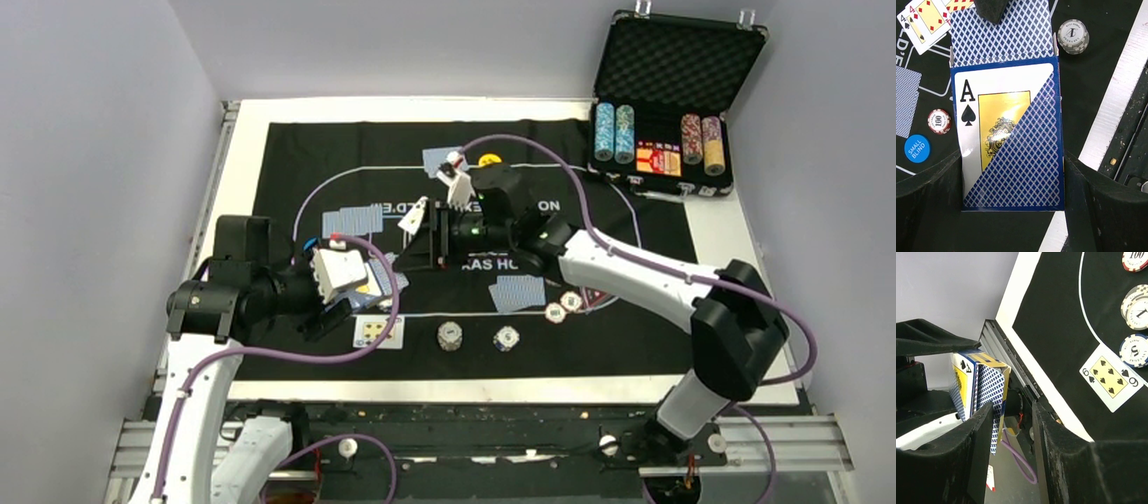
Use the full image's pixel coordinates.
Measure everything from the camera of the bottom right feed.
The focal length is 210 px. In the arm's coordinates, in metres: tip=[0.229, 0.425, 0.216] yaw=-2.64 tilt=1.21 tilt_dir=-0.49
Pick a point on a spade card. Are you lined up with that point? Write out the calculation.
Spade card: pixel (1110, 381)
Spot straight below the gripper: (1012, 406)
Gap right in the image ≈ -0.048 m (measured parallel to the ground, though from here the point appears right of the landing spot)
Gap up in the image ≈ 0.019 m
Image right, in the arm's axes = (cos(yaw), sin(yaw)) = (cos(-2.64), sin(-2.64)) = (-0.877, -0.481)
Image up, in the arm's axes = (-sin(yaw), cos(yaw)) = (0.481, -0.877)
Move = gap right * image right + gap up * image up = -0.048 * (-0.877, -0.481) + 0.019 * (0.481, -0.877) = (0.051, 0.006) m
New position = tip + move = (0.229, 0.425) + (0.051, 0.006) = (0.280, 0.431) m
Length of the move = sqrt(0.051^2 + 0.006^2) = 0.051 m
Lined up (within 0.02 m)? 0.051 >= 0.02, so no
